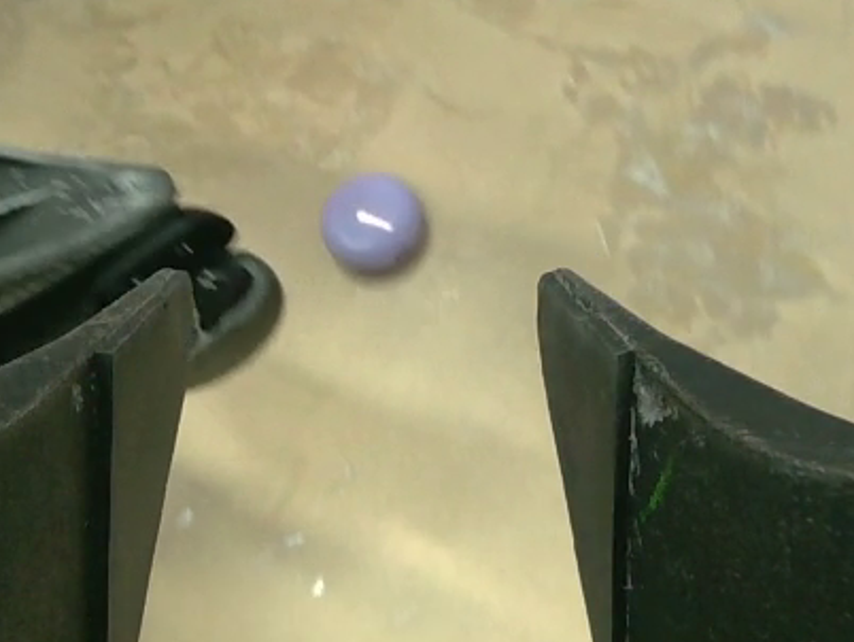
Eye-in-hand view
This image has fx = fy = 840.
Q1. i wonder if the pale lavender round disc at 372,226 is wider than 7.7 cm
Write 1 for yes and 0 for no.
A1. 0

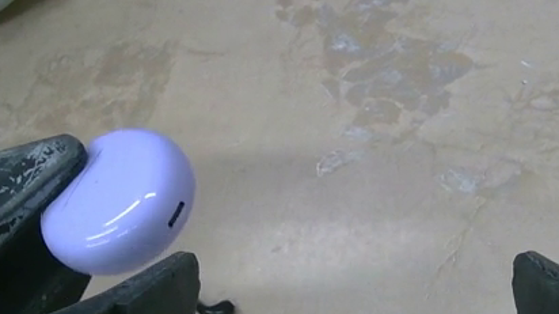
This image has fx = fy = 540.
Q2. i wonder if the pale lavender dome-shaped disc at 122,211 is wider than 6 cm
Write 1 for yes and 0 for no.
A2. 0

